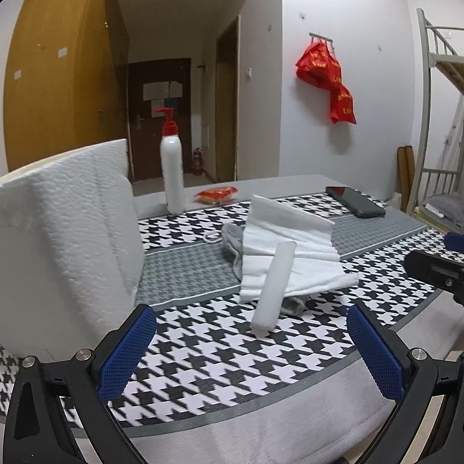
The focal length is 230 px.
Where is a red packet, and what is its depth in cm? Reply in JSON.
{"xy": [216, 194], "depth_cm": 45.4}
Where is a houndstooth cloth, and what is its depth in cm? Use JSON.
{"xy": [212, 354], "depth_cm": 17.2}
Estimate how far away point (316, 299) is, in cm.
23.0
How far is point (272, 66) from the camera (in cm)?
122.1
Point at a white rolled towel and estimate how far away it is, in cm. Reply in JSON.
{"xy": [274, 283], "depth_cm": 21.6}
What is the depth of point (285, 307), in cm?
21.6
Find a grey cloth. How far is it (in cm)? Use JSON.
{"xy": [235, 239], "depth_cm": 28.8}
